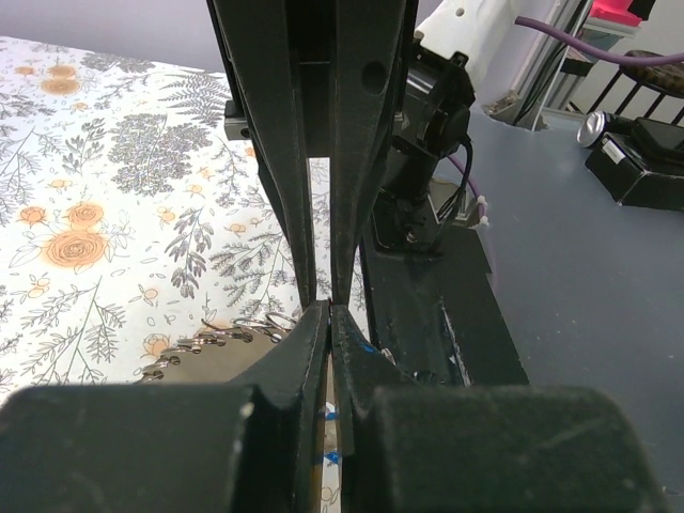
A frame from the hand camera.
[INFO] the spot at pixel [560, 223] depth (from camera) (centimetres): 49.4
[INFO] the spot at pixel [82, 400] camera depth (centimetres): 3.3
[INFO] distance the spot at pixel [82, 400] to the spot at pixel [72, 86] (centimetres): 59.1
[INFO] farther target (the spot at pixel [630, 405], the spot at pixel [205, 366]): spot at pixel [630, 405]
[INFO] farther from lens, the spot at pixel [308, 378] or the spot at pixel [72, 86]: spot at pixel [72, 86]
[INFO] 3D dist the spot at pixel [603, 364] to the spot at pixel [630, 405] (centimetres): 3.6
[INFO] the spot at pixel [308, 378] → the spot at pixel [560, 223] length (centimetres): 50.0
